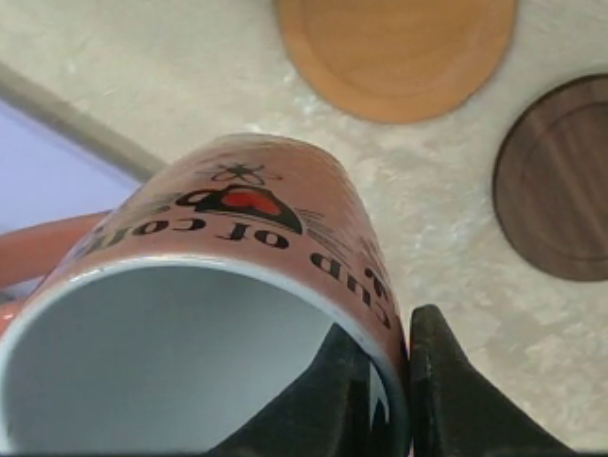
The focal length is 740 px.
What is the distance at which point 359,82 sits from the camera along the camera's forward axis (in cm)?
28.7

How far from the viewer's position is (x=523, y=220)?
304 millimetres

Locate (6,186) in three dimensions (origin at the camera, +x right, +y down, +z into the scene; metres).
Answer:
(-0.118, -0.017, 0.312)

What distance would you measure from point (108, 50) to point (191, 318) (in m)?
0.16

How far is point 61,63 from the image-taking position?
296 mm

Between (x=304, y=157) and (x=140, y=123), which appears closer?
(x=304, y=157)

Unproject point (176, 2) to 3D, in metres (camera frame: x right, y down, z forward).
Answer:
(-0.047, -0.084, 0.286)

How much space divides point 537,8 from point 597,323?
144 mm

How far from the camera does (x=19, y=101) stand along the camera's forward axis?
302mm

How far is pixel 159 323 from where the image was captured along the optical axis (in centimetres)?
16.0

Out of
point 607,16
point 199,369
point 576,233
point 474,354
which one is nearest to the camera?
point 199,369

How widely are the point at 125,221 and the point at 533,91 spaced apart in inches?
8.30

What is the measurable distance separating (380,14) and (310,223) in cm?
16.9

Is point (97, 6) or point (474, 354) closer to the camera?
point (97, 6)

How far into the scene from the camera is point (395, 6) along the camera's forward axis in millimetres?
277

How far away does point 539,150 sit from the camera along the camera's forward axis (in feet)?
0.96

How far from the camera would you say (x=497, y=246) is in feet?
1.03

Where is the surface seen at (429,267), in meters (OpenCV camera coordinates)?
(0.055, 0.017, 0.319)

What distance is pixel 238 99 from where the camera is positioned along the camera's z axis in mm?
298

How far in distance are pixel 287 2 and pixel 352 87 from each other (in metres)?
0.04

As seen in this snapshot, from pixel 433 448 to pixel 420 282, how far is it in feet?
0.81

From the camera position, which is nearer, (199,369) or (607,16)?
(199,369)

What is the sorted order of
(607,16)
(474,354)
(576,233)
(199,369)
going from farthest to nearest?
(474,354), (576,233), (607,16), (199,369)
